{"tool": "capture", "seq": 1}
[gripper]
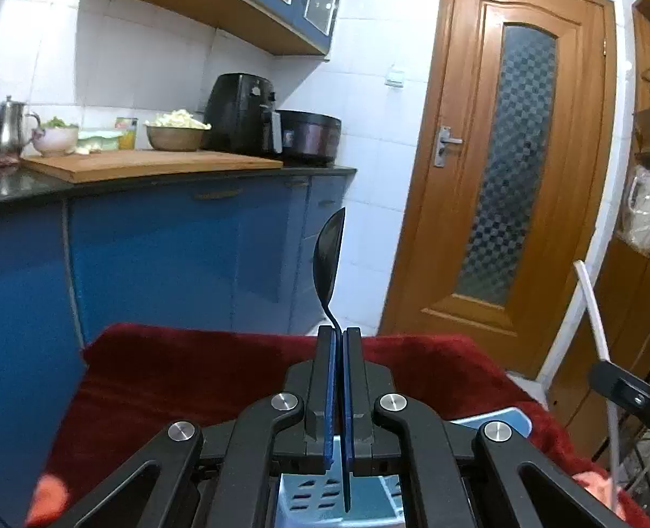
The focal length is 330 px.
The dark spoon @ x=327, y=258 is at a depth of 0.119 m.
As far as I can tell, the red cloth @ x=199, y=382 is 0.346 m from the camera.
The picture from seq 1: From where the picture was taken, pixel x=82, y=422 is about 0.237 m away.
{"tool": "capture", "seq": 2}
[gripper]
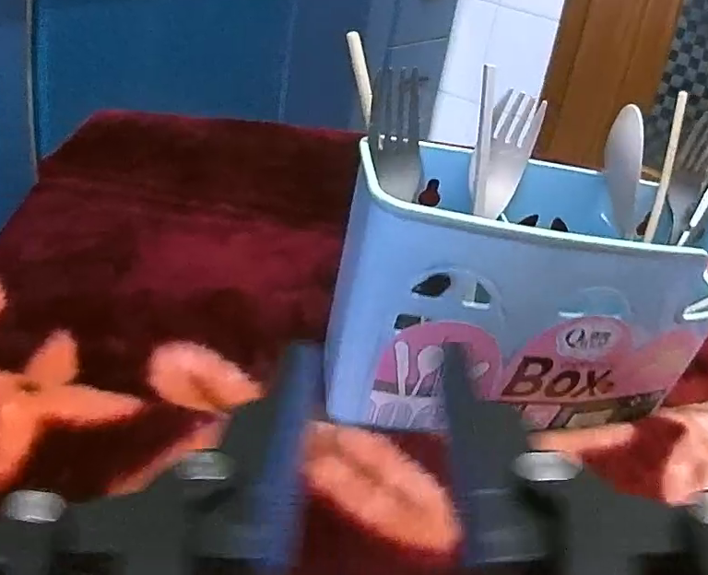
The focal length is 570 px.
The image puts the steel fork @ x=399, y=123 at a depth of 0.225 m.
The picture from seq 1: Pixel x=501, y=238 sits 1.296 m from the camera.
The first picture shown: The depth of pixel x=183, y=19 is 0.887 m.
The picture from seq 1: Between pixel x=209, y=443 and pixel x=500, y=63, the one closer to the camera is pixel x=209, y=443.
